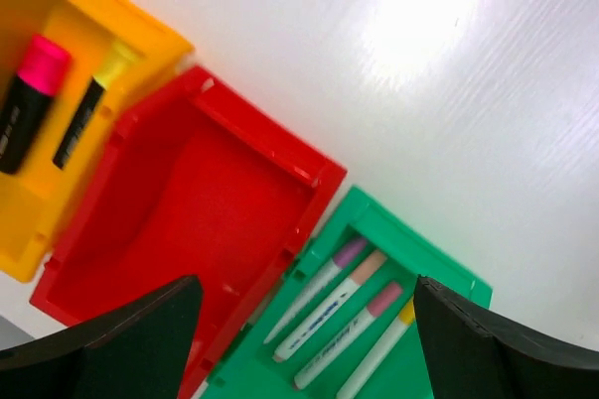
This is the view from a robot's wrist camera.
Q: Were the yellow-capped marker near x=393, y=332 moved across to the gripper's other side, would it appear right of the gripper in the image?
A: no
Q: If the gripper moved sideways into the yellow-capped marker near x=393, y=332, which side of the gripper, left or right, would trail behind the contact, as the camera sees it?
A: left
